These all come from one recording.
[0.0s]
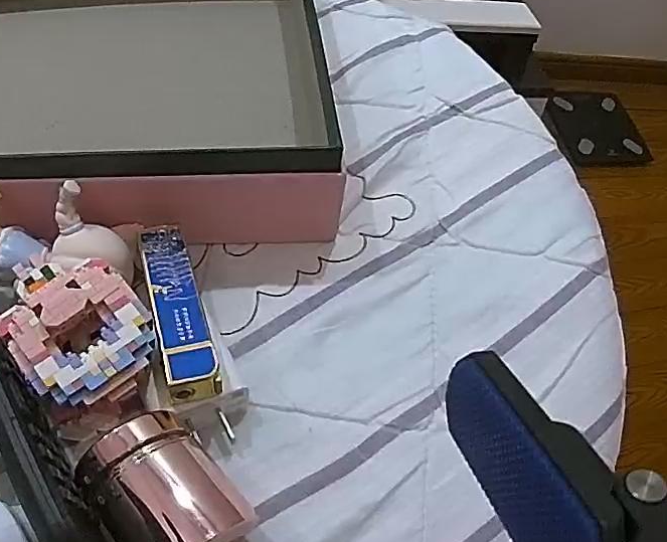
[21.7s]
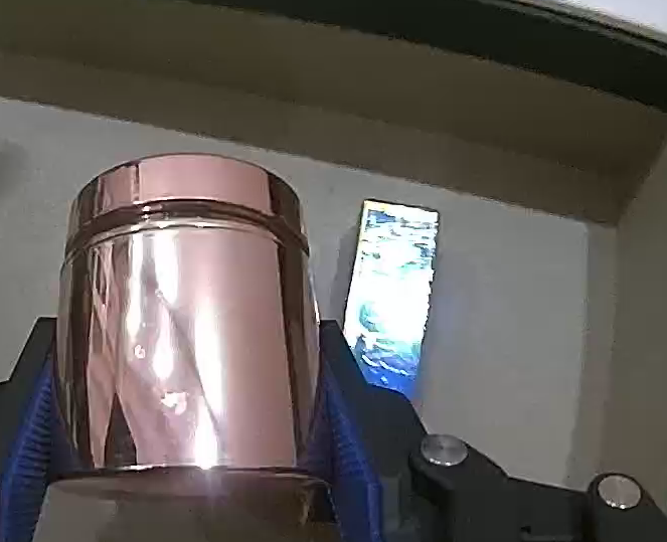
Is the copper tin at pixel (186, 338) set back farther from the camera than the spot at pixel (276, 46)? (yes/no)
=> no
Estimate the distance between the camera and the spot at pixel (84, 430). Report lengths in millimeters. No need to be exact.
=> 85
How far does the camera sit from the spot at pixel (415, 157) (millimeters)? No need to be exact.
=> 174
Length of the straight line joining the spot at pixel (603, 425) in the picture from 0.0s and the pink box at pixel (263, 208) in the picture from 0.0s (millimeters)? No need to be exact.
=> 187
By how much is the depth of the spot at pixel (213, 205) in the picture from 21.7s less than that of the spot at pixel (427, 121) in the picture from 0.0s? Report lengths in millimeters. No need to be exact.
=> 260
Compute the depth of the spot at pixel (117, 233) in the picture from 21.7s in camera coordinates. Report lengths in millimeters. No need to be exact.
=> 92
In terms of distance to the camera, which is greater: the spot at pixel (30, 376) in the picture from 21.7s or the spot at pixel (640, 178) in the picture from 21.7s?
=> spot at pixel (640, 178) in the picture from 21.7s
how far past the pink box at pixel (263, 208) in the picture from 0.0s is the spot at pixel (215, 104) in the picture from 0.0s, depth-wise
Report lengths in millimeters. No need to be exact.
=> 69
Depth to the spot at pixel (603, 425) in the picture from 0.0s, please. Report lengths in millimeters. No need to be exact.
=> 260
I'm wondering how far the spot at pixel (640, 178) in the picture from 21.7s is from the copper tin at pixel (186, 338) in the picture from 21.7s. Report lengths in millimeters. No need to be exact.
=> 138
